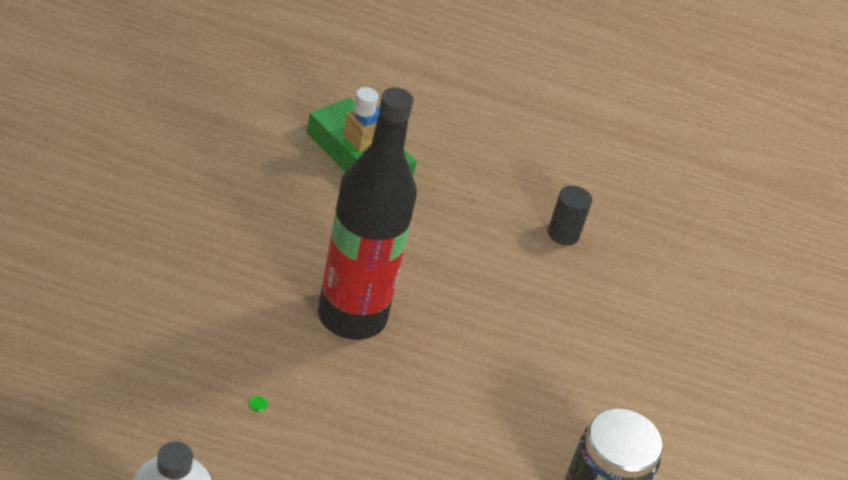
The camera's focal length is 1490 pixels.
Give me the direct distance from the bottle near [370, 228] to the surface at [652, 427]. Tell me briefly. About 1.1 feet, straight-line.
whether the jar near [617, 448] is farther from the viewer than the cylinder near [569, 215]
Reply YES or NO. NO
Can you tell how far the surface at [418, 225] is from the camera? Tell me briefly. Approximately 5.6 feet.
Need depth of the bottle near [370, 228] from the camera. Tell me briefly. Approximately 4.8 feet.
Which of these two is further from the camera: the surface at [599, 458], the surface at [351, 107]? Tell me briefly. The surface at [351, 107], I'd say.
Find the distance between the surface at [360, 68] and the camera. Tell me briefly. 6.2 feet or so.
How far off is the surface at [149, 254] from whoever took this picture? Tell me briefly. Depth: 5.3 feet.
